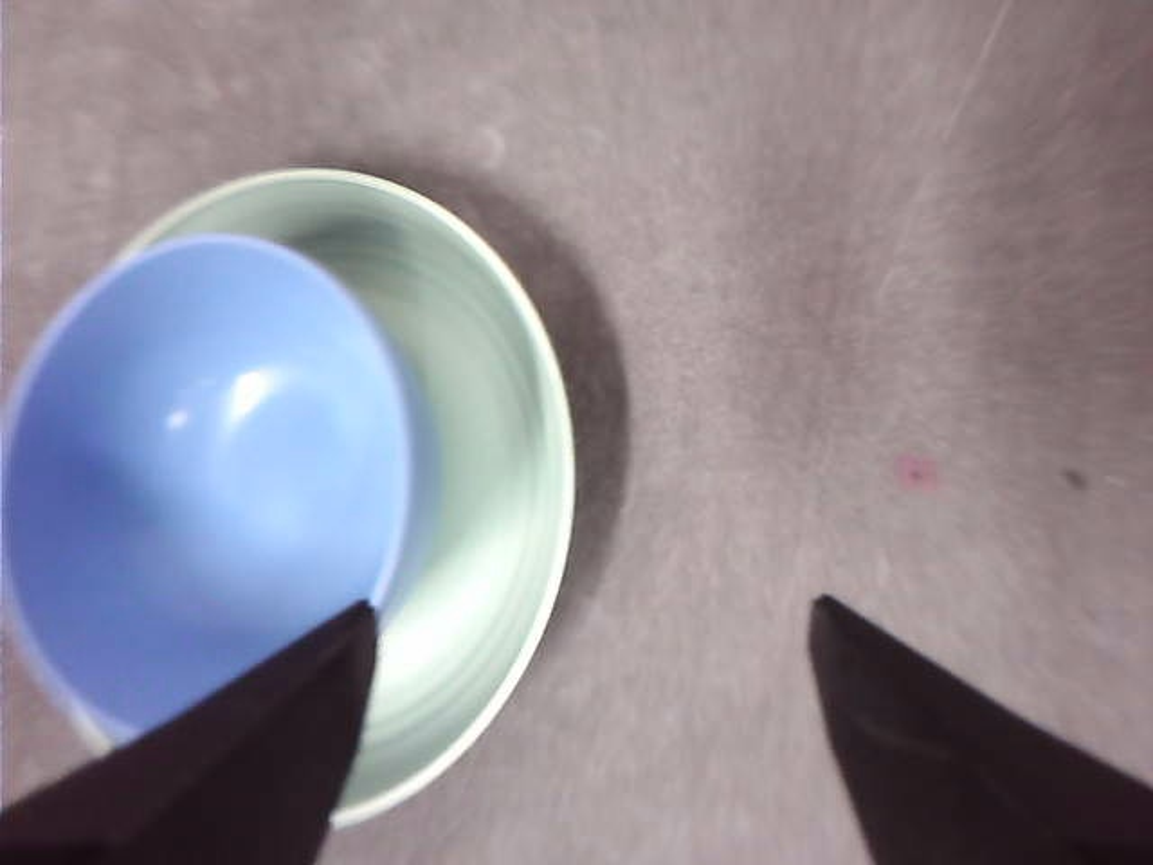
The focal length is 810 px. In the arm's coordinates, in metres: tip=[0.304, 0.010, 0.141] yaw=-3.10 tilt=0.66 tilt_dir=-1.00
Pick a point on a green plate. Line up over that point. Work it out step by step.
Green plate: pixel (471, 604)
Where the gripper would land: (742, 605)
Offset right in the picture ≈ -0.081 m
Offset up in the picture ≈ -0.001 m
Picture right, in the arm's axes = (cos(yaw), sin(yaw)) = (cos(-3.10), sin(-3.10)) = (-0.999, -0.042)
Picture up, in the arm's axes = (-sin(yaw), cos(yaw)) = (0.042, -0.999)
Move = offset right · picture right + offset up · picture up = -0.081 · (-0.999, -0.042) + (-0.001) · (0.042, -0.999) = (0.081, 0.004) m
Target = tip + move = (0.304, 0.010) + (0.081, 0.004) = (0.385, 0.014) m
Length of the move = √(0.081² + 0.004²) = 0.081 m
Lined up before the move (within 0.02 m)? 0.081 ≥ 0.02, so no
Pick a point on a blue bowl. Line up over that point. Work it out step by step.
Blue bowl: pixel (209, 467)
Where the gripper would land: (742, 605)
Offset right in the picture ≈ -0.181 m
Offset up in the picture ≈ 0.045 m
Picture right, in the arm's axes = (cos(yaw), sin(yaw)) = (cos(-3.10), sin(-3.10)) = (-0.999, -0.042)
Picture up, in the arm's axes = (-sin(yaw), cos(yaw)) = (0.042, -0.999)
Move = offset right · picture right + offset up · picture up = -0.181 · (-0.999, -0.042) + 0.045 · (0.042, -0.999) = (0.183, -0.037) m
Target = tip + move = (0.304, 0.010) + (0.183, -0.037) = (0.487, -0.027) m
Length of the move = √(0.183² + (-0.037)²) = 0.187 m
Lined up before the move (within 0.02 m)? 0.187 ≥ 0.02, so no
